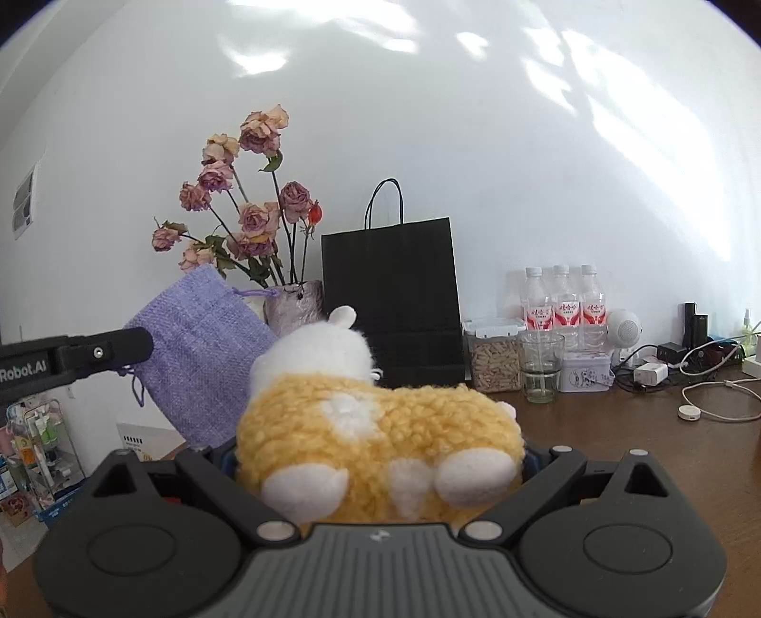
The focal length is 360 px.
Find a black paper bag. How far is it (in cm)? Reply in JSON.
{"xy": [393, 295], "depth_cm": 63.7}
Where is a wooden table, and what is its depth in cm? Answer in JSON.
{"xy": [666, 457], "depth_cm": 31.0}
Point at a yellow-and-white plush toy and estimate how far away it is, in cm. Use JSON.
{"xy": [376, 428], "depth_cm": 9.4}
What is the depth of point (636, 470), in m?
0.070
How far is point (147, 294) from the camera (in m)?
0.890
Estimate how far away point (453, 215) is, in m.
0.681
